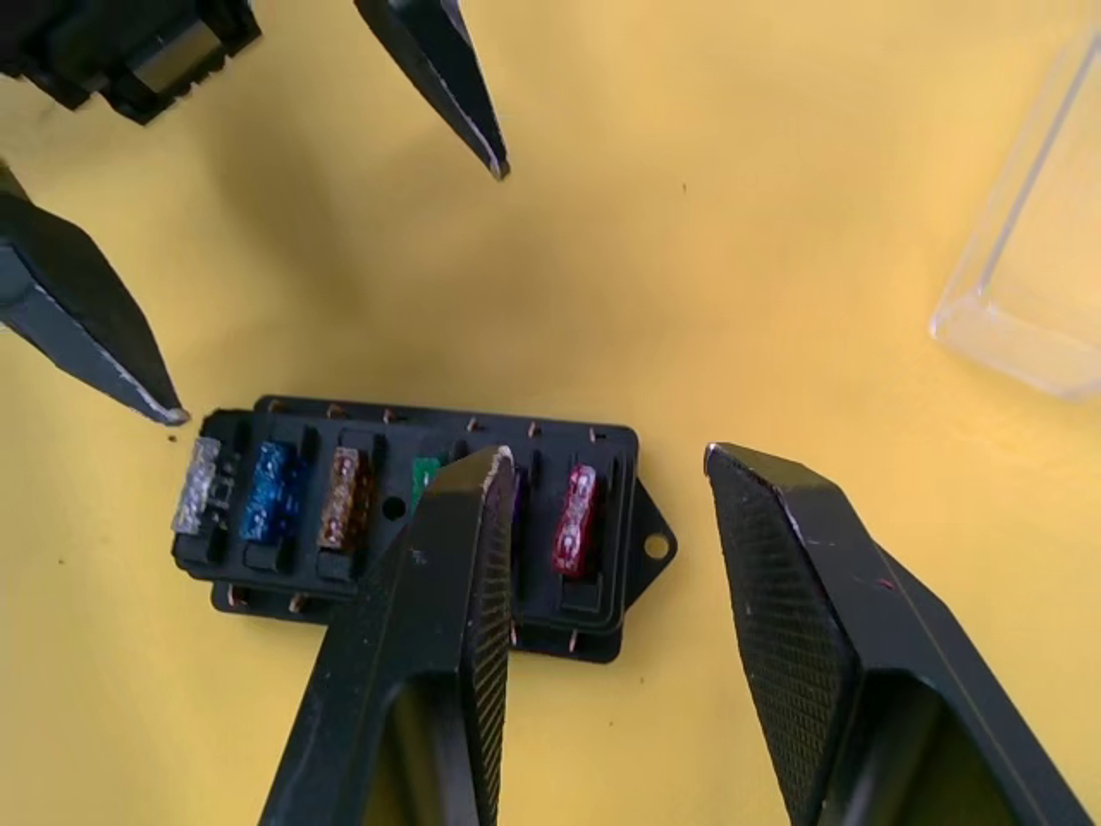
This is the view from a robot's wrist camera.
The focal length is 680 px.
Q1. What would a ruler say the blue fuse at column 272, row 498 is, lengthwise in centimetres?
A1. Approximately 2.0 centimeters.

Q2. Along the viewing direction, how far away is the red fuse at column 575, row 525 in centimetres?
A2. 12.8 centimeters from the camera.

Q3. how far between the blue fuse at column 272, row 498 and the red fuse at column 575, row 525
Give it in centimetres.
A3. I get 6.1 centimeters.

